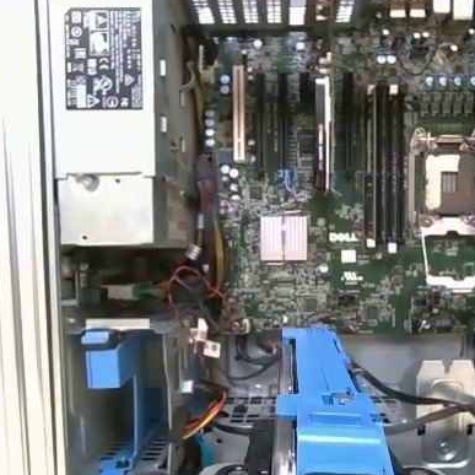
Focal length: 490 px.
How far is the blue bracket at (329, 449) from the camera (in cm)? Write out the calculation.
True size: about 2.0 cm
Edges: (295, 453), (387, 443)
Apparent size = sqrt((387 - 295)^2 + (453 - 443)^2) = 93 px
Distance = focal length * true size / apparent size = 490 * 2.0 / 93 = 10.5 cm
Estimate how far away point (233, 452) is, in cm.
39.6
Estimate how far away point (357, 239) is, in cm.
46.4
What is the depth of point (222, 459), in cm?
39.8
